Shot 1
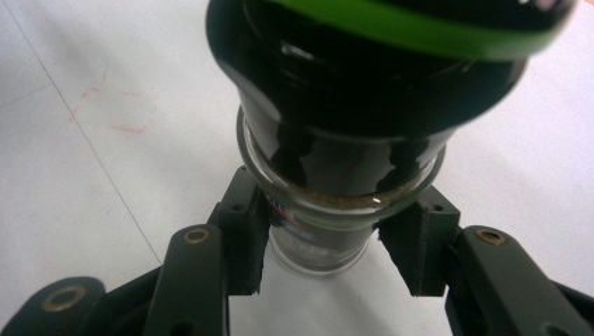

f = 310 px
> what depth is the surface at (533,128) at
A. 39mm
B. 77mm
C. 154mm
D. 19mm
C. 154mm
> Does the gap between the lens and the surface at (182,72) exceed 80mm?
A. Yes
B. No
A. Yes
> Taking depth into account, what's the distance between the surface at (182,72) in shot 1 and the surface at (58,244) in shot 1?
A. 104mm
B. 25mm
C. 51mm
A. 104mm
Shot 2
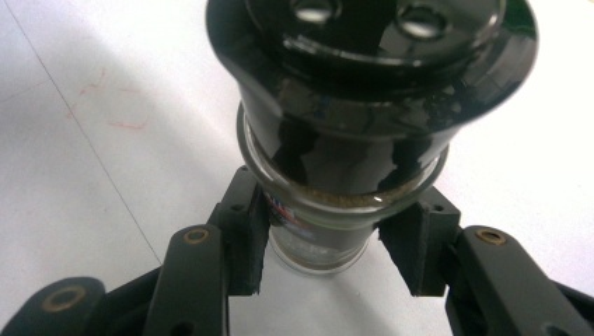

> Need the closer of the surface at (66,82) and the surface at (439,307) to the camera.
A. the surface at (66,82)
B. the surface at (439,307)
B. the surface at (439,307)
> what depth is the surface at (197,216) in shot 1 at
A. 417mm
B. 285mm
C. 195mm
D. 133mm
D. 133mm
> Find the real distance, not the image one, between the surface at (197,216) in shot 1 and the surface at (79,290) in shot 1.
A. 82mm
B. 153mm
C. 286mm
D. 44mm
A. 82mm
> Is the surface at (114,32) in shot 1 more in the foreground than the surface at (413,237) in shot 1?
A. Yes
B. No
B. No
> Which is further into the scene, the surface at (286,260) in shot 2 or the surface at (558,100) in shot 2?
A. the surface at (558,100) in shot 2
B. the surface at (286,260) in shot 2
A. the surface at (558,100) in shot 2
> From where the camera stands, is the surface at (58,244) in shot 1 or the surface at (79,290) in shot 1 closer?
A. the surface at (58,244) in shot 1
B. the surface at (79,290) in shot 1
B. the surface at (79,290) in shot 1
